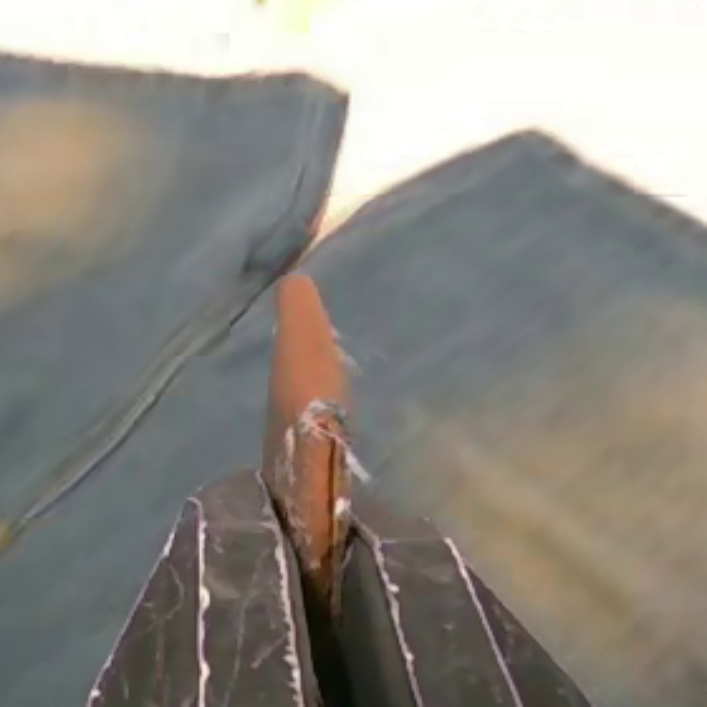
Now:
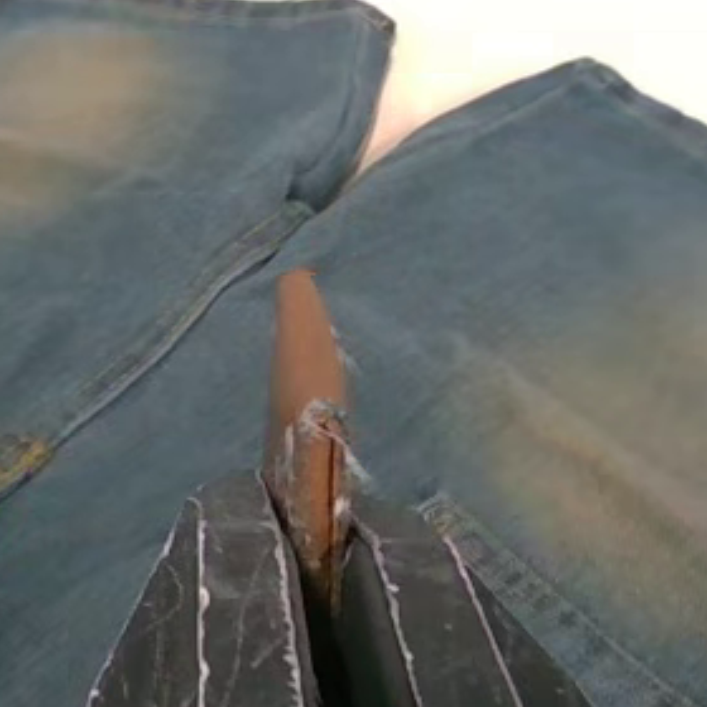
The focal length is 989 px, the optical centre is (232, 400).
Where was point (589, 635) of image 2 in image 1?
hidden
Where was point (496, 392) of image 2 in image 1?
[444, 463]
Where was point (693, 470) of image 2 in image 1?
[635, 536]
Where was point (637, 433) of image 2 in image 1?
[581, 500]
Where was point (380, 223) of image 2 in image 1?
[332, 297]
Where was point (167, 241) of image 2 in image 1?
[126, 319]
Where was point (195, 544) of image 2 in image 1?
on the gripper
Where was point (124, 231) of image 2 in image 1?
[84, 310]
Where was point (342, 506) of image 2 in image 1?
on the gripper
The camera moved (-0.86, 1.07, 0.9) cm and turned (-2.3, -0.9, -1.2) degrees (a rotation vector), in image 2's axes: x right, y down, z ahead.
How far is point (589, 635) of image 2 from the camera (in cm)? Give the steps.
In image 1: hidden, so can't triangulate
Depth by eye ≈ 23.4 cm
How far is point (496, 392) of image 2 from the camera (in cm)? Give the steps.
In image 1: (444, 463)
Lens distortion: small
With the camera's turn undone = (444, 463) rotated by (2.3, 0.9, 1.2) degrees = (459, 428)
Shift in x = 459 − 496 = -37 px
Pixels from centre = 459 − 232 = 227 px
Depth = (focal length × move right − pixels from centre × move ahead) / shift = (989 × (-0.86) − 227 × 0.9) / (-37) = (-850.54 − 204.3) / (-37) = -1054.84 / (-37) = 28.5 cm
